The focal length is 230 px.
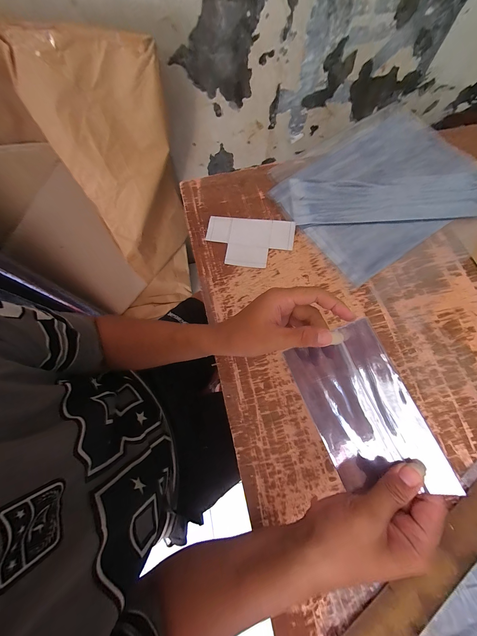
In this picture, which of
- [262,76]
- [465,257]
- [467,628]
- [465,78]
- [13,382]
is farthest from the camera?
[465,78]

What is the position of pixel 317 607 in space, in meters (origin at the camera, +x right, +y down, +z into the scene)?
(0.099, 0.363, 0.288)

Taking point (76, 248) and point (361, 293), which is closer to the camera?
point (361, 293)

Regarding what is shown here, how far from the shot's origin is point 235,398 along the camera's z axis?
364mm

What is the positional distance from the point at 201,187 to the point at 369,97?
2.340ft

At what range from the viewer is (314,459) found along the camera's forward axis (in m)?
0.335

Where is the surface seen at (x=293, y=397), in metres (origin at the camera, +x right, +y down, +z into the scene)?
(0.086, 0.124, 0.362)

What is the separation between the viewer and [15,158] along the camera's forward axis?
680mm

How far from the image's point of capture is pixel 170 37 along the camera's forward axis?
0.538m

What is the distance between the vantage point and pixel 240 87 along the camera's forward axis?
645mm

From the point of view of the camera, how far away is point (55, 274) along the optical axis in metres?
0.961

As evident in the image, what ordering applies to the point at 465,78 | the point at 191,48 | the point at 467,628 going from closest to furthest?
1. the point at 467,628
2. the point at 191,48
3. the point at 465,78

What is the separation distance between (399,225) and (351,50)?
572 mm

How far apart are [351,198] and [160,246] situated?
830mm

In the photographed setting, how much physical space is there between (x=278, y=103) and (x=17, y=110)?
0.728m

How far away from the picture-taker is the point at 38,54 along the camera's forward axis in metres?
0.453

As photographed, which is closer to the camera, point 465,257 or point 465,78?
point 465,257

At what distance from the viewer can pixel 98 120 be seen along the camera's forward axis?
552 millimetres

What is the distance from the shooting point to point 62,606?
17.1 centimetres

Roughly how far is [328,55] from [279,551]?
3.427 ft

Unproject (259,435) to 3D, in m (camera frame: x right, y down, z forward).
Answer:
(0.032, 0.177, 0.347)

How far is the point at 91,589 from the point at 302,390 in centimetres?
30.6

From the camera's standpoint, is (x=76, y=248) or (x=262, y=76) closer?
(x=262, y=76)
